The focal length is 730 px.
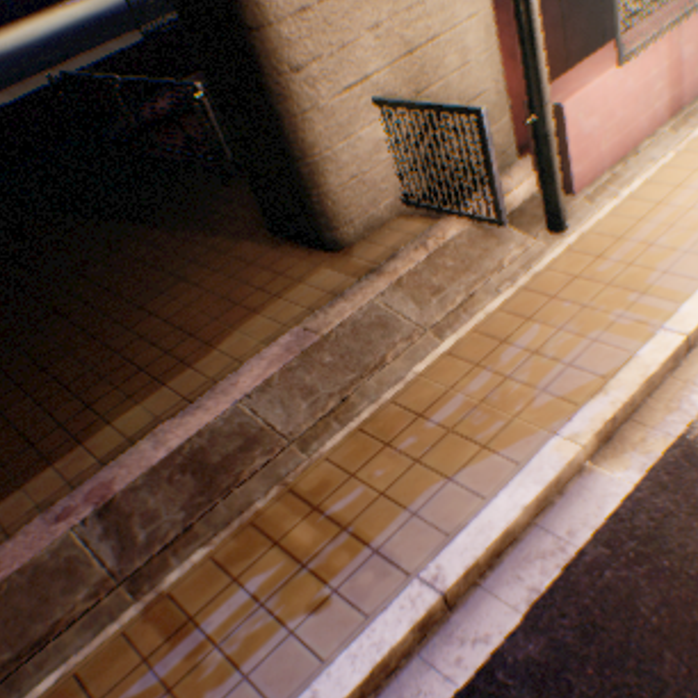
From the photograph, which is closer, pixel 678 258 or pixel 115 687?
pixel 115 687

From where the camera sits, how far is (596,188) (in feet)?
24.9

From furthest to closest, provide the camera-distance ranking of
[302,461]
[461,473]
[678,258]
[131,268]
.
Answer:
[131,268] → [678,258] → [302,461] → [461,473]

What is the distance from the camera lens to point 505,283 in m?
6.77

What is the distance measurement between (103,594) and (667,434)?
4.13m

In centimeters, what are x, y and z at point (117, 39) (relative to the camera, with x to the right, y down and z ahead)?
(-666, -891, 2271)

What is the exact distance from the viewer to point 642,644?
3889 mm

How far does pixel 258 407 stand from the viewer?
20.1 feet

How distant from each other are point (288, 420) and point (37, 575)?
2139 mm

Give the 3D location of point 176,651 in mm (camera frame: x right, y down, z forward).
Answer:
(-1090, 1948, 4628)

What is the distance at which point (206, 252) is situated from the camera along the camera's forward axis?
29.3 feet

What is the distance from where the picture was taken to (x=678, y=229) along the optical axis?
261 inches

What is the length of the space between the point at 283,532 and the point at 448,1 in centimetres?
574

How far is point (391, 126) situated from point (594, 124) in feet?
6.81

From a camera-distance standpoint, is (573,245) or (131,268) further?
(131,268)

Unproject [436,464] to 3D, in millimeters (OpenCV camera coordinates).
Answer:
(650, 853, 5219)

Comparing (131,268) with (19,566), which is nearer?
(19,566)

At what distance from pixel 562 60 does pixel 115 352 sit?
20.0 metres

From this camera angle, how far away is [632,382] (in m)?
5.25

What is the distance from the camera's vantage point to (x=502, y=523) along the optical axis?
461 cm

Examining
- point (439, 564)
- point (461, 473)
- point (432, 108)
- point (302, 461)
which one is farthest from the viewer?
point (432, 108)

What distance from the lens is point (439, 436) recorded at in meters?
5.44

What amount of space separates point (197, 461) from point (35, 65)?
2144cm
